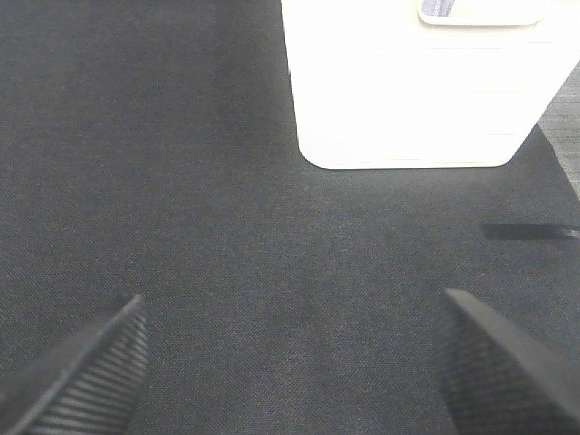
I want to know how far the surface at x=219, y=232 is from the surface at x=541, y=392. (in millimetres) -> 356 mm
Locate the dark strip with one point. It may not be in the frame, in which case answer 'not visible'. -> x=530, y=231
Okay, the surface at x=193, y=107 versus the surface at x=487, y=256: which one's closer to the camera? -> the surface at x=487, y=256
